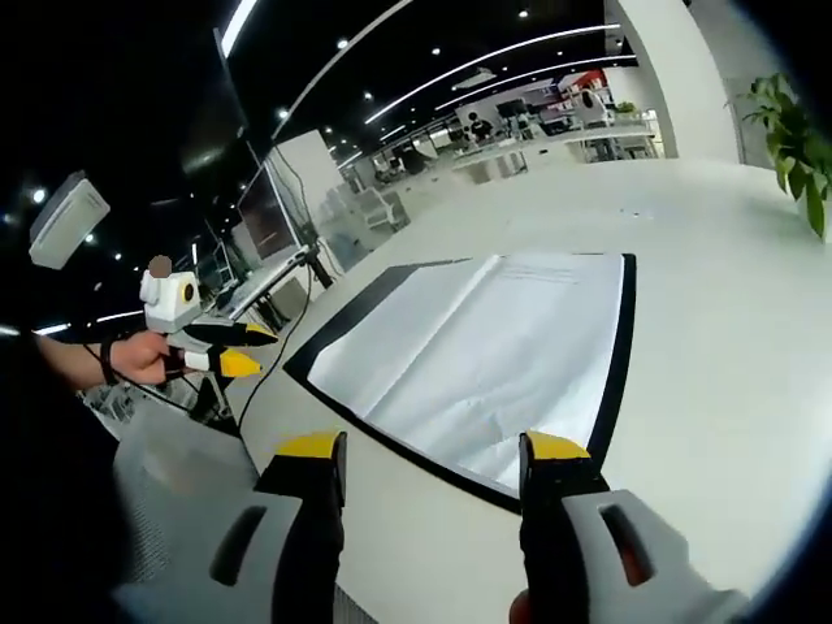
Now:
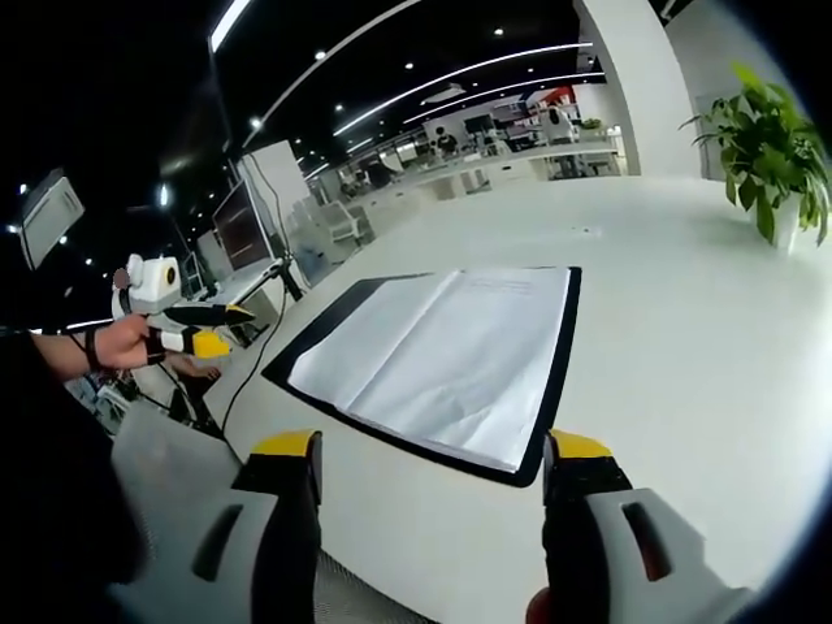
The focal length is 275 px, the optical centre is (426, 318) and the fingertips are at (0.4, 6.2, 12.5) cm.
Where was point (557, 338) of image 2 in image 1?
[614, 336]
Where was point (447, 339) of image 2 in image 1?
[486, 335]
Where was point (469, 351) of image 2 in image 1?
[512, 350]
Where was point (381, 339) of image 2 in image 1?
[411, 333]
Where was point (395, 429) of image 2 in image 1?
[419, 445]
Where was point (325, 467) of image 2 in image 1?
[348, 470]
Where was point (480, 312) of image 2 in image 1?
[523, 303]
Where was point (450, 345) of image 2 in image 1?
[489, 341]
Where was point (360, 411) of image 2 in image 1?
[381, 420]
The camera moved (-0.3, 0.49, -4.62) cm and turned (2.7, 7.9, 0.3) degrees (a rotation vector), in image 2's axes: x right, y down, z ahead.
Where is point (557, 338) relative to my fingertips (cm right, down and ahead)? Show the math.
Match in image 1: (614, 336)
Lens distortion: too large to triangulate
Depth ~ 26.1 cm
Right of the camera ~ 13.5 cm
Down from the camera ~ 2.1 cm
From the fingertips = (right, down, depth) - fingertips = (13.5, 2.1, 26.1) - (0.4, 6.2, 12.5) = (13.1, -4.1, 13.6) cm
Between the fingers? no
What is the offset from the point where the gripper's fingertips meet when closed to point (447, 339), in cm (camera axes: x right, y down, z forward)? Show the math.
Match in image 1: (486, 335)
Lens distortion: small
Corrected for the turn = (486, 335) rotated by (-2.7, -7.9, -0.3) degrees = (447, 347)
Disparity in y = 347 - 339 = 8 px, too small to triangulate
Depth ~ 32.2 cm
Right of the camera = (x - centre x) * depth / focal length = (447 - 426) * 32.2 / 275 = 2.5 cm
Down from the camera = (y - centre y) * depth / focal length = (339 - 318) * 32.2 / 275 = 2.5 cm
From the fingertips = (right, down, depth) - fingertips = (2.5, 2.5, 32.2) - (0.4, 6.2, 12.5) = (2.1, -3.7, 19.7) cm
Between the fingers? no
